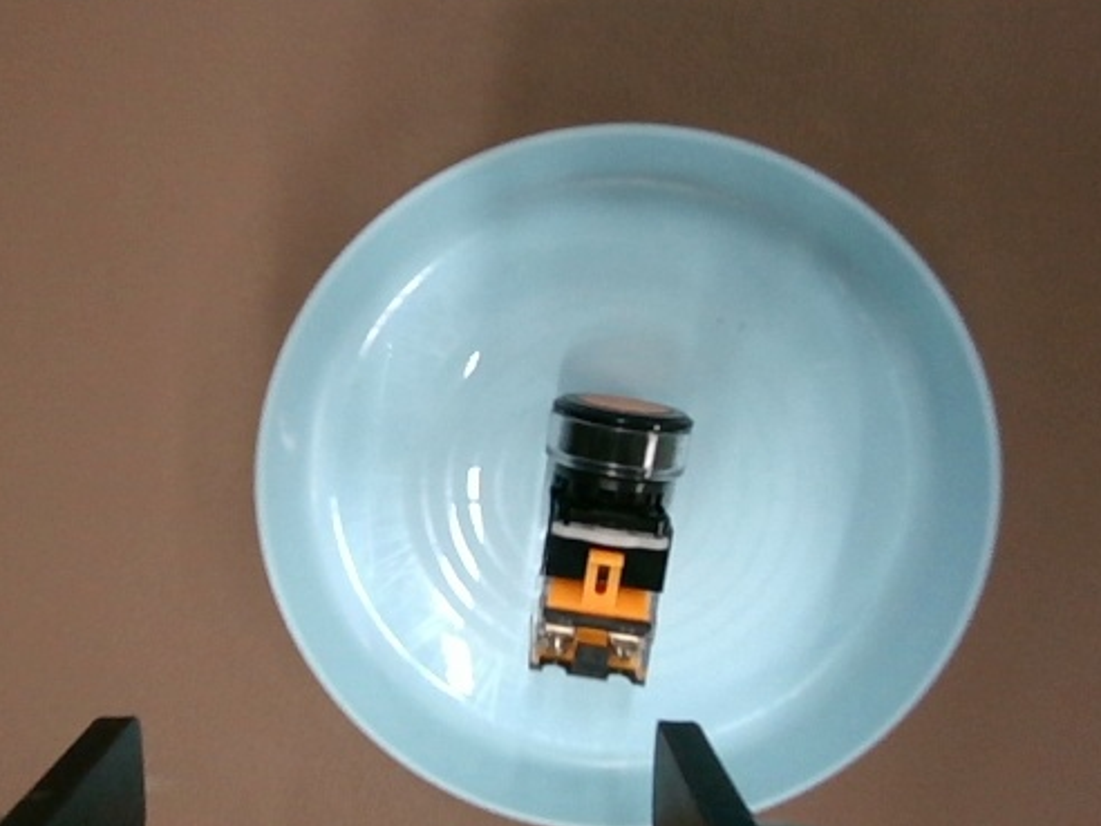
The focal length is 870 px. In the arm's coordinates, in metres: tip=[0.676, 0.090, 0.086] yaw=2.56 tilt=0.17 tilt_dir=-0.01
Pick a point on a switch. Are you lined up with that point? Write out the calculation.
Switch: at (609, 545)
Going straight down, the gripper lands at: (459, 610)
Gap right in the image ≈ 0.040 m
Gap up in the image ≈ 0.030 m
Image right, in the arm's axes = (cos(yaw), sin(yaw)) = (cos(2.56), sin(2.56)) = (-0.836, 0.549)
Image up, in the arm's axes = (-sin(yaw), cos(yaw)) = (-0.549, -0.836)
Move = gap right × image right + gap up × image up = 0.040 × (-0.836, 0.549) + 0.030 × (-0.549, -0.836) = (-0.050, -0.003) m
New position = tip + move = (0.676, 0.090) + (-0.050, -0.003) = (0.626, 0.087) m
Length of the move = √((-0.050)² + (-0.003)²) = 0.050 m
Lined up (within 0.02 m)? 0.050 ≥ 0.02, so no
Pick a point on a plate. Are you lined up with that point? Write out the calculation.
Plate: at (392, 457)
Going straight down, the gripper lands at: (459, 610)
Gap right in the image ≈ -0.018 m
Gap up in the image ≈ 0.044 m
Image right, in the arm's axes = (cos(yaw), sin(yaw)) = (cos(2.56), sin(2.56)) = (-0.836, 0.549)
Image up, in the arm's axes = (-sin(yaw), cos(yaw)) = (-0.549, -0.836)
Move = gap right × image right + gap up × image up = -0.018 × (-0.836, 0.549) + 0.044 × (-0.549, -0.836) = (-0.009, -0.047) m
New position = tip + move = (0.676, 0.090) + (-0.009, -0.047) = (0.667, 0.043) m
Length of the move = √((-0.009)² + (-0.047)²) = 0.048 m
Lined up (within 0.02 m)? 0.048 ≥ 0.02, so no
